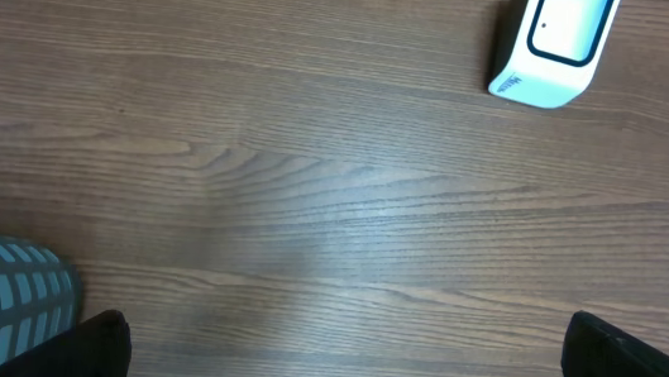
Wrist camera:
point (569,181) z-depth:
45.8 cm
distance camera to point (122,12):
42.3 cm
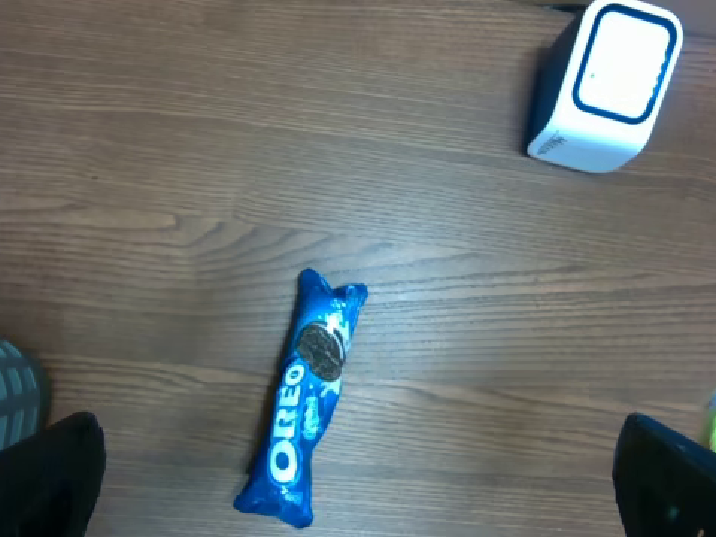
point (592,319) z-depth:
45.3 cm
distance camera to point (158,437):
39.0 cm
